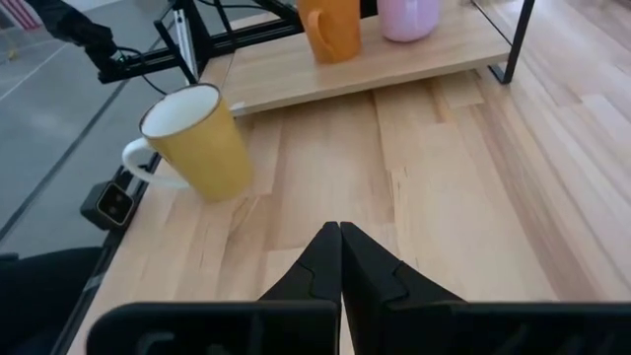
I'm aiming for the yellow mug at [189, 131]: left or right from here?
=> Left!
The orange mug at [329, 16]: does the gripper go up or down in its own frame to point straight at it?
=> Move the gripper up.
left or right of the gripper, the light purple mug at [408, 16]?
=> Going by the photo, right.
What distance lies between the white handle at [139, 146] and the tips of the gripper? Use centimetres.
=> 31.5 centimetres from the fingertips.
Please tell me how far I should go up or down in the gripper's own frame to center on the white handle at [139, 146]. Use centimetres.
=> The gripper should go 3.2 centimetres down.
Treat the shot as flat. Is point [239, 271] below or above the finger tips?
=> In the shot, point [239, 271] is below the finger tips.
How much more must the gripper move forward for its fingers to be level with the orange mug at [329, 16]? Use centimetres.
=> 35.9 centimetres ahead.
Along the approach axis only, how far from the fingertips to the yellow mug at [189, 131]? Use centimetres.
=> Approximately 22.0 centimetres.
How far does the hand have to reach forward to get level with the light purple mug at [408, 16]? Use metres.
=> 0.371 metres forward.
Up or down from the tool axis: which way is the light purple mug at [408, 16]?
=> Move the gripper up.
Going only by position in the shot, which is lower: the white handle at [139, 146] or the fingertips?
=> In the shot, the fingertips appear lower than the white handle at [139, 146].
